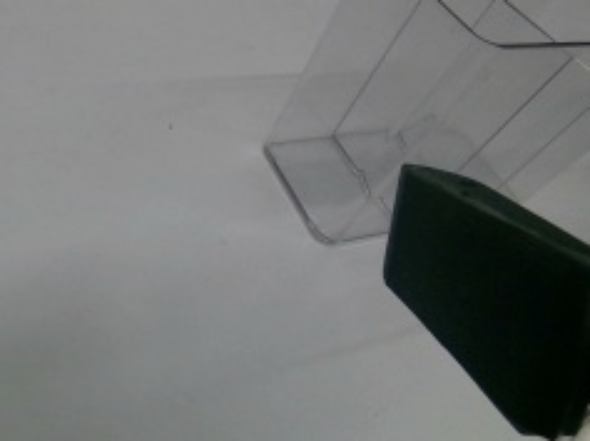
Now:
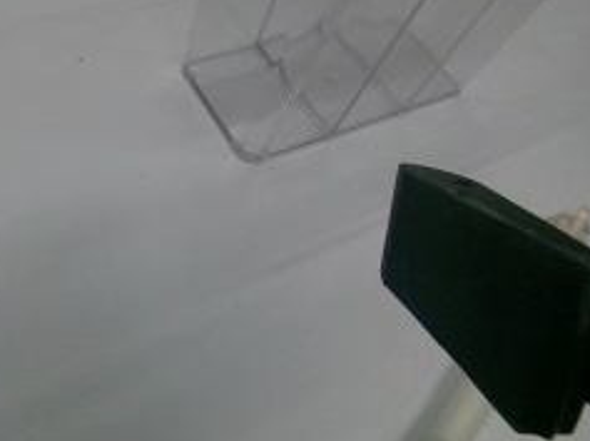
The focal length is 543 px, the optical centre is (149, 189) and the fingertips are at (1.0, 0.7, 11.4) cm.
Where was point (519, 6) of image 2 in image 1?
[587, 136]
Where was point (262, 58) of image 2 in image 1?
[338, 150]
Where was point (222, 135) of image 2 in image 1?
[299, 215]
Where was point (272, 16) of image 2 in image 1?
[352, 112]
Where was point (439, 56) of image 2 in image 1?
[505, 174]
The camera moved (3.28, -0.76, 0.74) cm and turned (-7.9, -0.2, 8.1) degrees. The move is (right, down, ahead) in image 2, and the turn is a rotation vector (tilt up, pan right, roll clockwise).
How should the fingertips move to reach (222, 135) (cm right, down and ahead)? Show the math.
Match in image 1: (299, 215)
Lens distortion: small
Corrected for the turn = (299, 215) rotated by (7.9, 0.2, -8.1) degrees = (299, 118)
Parallax in x = 299 - 222 = 77 px
Pixels from centre = 299 - 149 = 150 px
Depth = (focal length × move right - pixels from centre × move ahead) / parallax = (543 × 3.28 - 150 × 0.74) / 77 = (1781.04 - 111) / 77 = 1670.04 / 77 = 21.7 cm
Right of the camera = (x - centre x) × depth / focal length = (222 - 149) × 21.7 / 543 = 2.9 cm
Down from the camera = (y - centre y) × depth / focal length = (135 - 189) × 21.7 / 543 = -2.2 cm
Offset = (right, down, depth) - fingertips = (2.9, -2.2, 21.7) - (1.0, 0.7, 11.4) = (1.9, -2.9, 10.3) cm
Is that point where the fingertips would close? no
